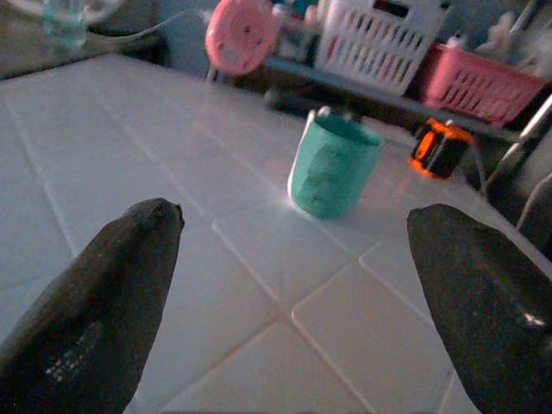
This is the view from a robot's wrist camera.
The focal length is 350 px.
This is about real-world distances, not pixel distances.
Distance (the spot at (513,97), the spot at (419,398)) = 31 inches
farther one between the spot at (63,76) and the spot at (287,177) = The spot at (63,76)
estimated depth of the spot at (241,155) = 18 inches
distance from camera to the spot at (513,97) = 30 inches
the spot at (418,241) z distance from camera = 4 inches
